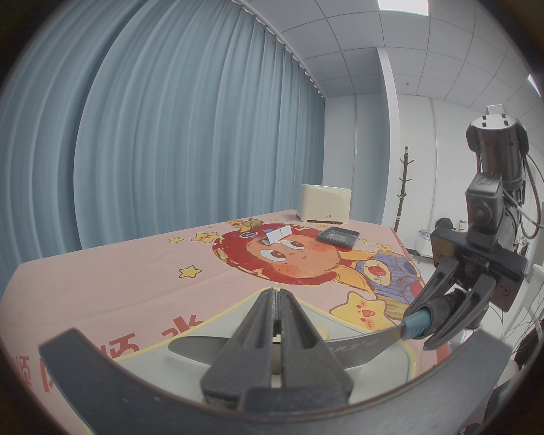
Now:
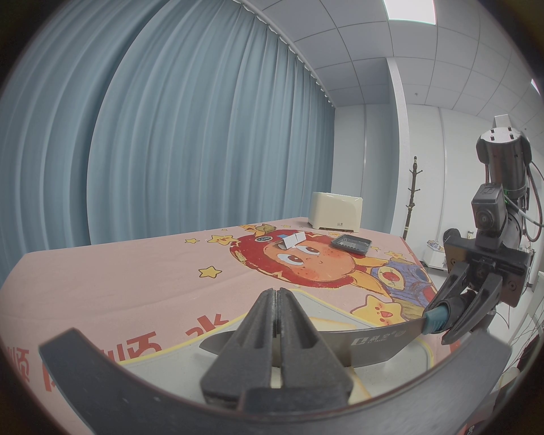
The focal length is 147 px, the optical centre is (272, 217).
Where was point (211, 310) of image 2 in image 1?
[187, 311]
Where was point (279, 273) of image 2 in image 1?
[259, 271]
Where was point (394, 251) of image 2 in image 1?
[383, 243]
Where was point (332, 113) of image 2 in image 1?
[322, 104]
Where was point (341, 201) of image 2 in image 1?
[329, 193]
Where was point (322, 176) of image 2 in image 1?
[312, 168]
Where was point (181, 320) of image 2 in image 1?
[158, 321]
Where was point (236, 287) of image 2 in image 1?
[214, 286]
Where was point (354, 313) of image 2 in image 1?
[333, 312]
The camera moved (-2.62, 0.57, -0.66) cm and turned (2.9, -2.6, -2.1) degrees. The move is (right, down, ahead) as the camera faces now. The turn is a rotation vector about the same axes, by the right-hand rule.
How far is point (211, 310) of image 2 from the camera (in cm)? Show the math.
Same point in image 1: (187, 311)
Lens distortion: too large to triangulate
Depth ≈ 14.1 cm
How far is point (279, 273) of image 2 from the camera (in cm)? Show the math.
Same point in image 1: (259, 271)
Lens distortion: small
Without the rotation = (259, 271) rotated by (-2.9, 2.6, 2.1) degrees = (263, 279)
Shift in x = 263 - 279 = -16 px
Pixels from centre = 263 - 272 = -9 px
Depth = (focal length * move right - pixels from centre * move ahead) / shift = (147 * (-2.62) - (-9) * (-0.66)) / (-16) = (-385.14 - 5.94) / (-16) = -391.08 / (-16) = 24.4 cm
